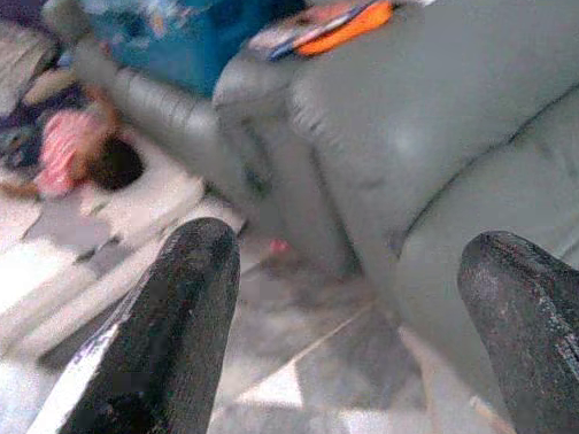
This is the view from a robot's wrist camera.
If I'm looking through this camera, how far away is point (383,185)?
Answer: 53.6cm
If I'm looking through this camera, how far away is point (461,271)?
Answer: 10.3cm
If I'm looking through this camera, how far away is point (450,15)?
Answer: 61.2cm
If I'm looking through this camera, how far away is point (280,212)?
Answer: 97.5cm
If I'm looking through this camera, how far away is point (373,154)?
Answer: 53.3cm
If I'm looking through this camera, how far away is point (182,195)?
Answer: 115.6cm
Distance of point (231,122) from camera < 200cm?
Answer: yes
